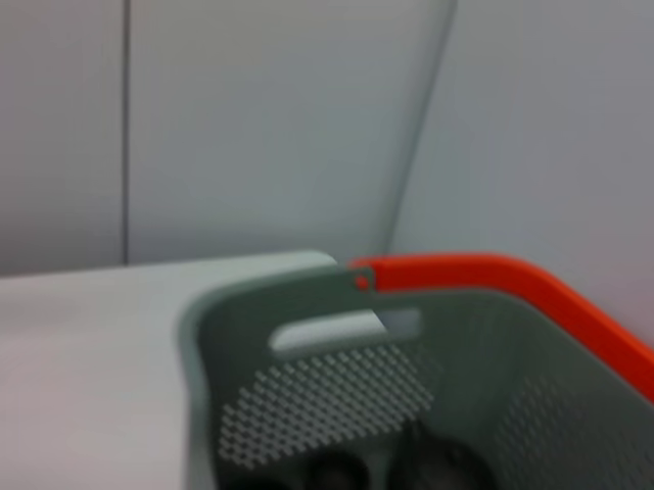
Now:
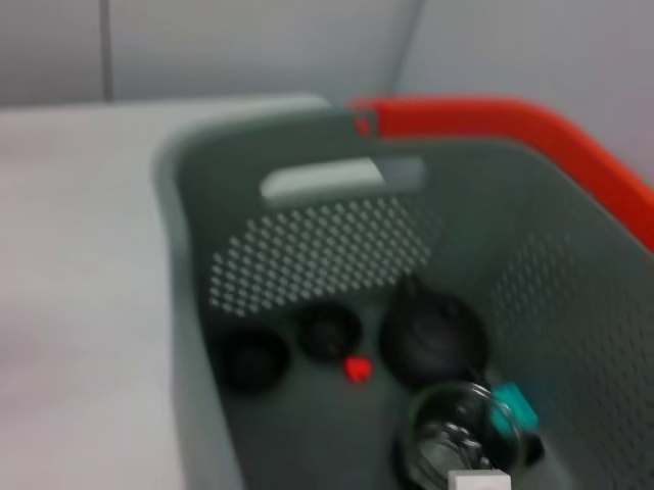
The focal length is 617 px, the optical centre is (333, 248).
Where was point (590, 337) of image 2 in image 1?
[593, 478]
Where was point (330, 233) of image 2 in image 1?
[335, 381]
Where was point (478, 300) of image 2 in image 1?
[483, 444]
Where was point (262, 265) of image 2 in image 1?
[270, 415]
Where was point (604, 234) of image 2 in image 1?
[593, 375]
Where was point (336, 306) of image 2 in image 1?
[343, 455]
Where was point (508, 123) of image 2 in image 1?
[493, 274]
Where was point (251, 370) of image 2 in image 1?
out of view
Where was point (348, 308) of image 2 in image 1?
[355, 457]
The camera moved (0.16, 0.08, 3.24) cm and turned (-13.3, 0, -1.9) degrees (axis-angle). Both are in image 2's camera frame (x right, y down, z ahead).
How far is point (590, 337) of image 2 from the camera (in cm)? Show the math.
In image 1: (593, 478)
Lens distortion: small
Without the rotation = (593, 478) rotated by (13.3, 0, 1.9) degrees = (573, 333)
Disparity in x = 573 − 590 = -17 px
Pixels from centre = 573 − 333 = 240 px
Depth = (focal length × move right − pixels from centre × move ahead) / disparity = (617 × 0.16 − 240 × 3.24) / (-17) = (98.72 − 777.6) / (-17) = -678.88 / (-17) = 39.9 cm
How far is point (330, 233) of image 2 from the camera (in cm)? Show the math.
In image 1: (335, 381)
Lens distortion: small
Without the rotation = (335, 381) rotated by (13.3, 0, 1.9) degrees = (333, 236)
Disparity in x = 333 − 330 = 3 px, too small to triangulate
Depth ≈ 40.8 cm
